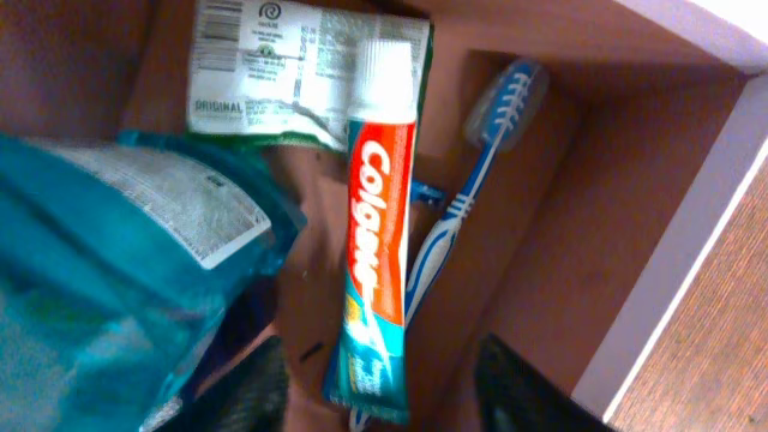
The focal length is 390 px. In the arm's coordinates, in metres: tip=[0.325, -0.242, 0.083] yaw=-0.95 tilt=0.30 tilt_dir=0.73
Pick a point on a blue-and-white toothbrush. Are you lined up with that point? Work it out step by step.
Blue-and-white toothbrush: at (505, 109)
Where the gripper would land: (387, 288)
Gap right in the image: about 0.045 m
Gap up in the image: about 0.066 m
Image right, in the arm's axes = (cos(yaw), sin(yaw)) = (cos(-0.95), sin(-0.95)) = (0.582, -0.813)
Image up, in the arm's axes = (-sin(yaw), cos(yaw)) = (0.813, 0.582)
Move = gap right * image right + gap up * image up = 0.045 * (0.582, -0.813) + 0.066 * (0.813, 0.582) = (0.080, 0.002) m
Goal = tip + move = (0.325, -0.242) + (0.080, 0.002) = (0.405, -0.240) m
Length of the move = sqrt(0.080^2 + 0.002^2) = 0.080 m
Lined up (within 0.02 m)? 0.080 >= 0.02, so no
